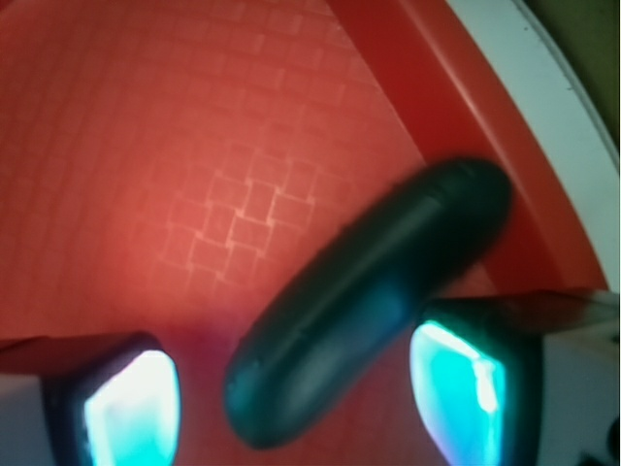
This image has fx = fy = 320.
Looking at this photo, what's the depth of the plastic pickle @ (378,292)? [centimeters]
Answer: 8 cm
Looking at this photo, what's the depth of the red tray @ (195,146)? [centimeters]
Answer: 10 cm
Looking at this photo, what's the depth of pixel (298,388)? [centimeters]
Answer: 8 cm
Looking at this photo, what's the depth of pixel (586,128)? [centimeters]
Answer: 9 cm
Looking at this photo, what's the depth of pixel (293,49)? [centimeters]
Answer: 10 cm
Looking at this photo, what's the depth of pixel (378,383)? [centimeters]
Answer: 9 cm
